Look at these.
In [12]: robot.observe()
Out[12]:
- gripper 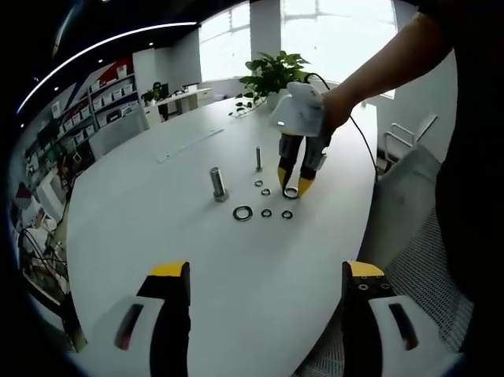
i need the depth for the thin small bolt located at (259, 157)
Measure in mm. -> 373
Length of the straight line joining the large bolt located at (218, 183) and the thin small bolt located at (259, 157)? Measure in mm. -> 123
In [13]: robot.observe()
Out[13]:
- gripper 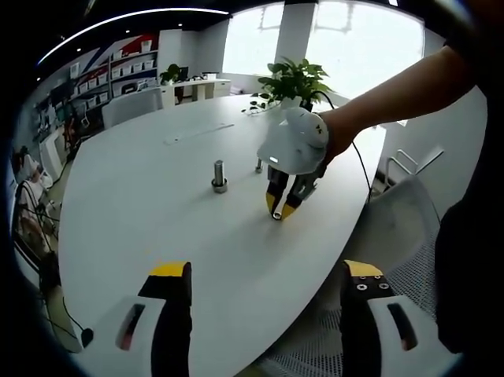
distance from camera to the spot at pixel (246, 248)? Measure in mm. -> 252
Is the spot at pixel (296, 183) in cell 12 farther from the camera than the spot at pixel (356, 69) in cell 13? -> No.
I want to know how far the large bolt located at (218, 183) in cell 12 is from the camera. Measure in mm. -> 299
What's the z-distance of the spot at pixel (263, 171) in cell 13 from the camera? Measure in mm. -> 415
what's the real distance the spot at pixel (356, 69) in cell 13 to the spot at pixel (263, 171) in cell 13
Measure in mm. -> 2370
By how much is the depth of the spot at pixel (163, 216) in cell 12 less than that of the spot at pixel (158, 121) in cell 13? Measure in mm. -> 383
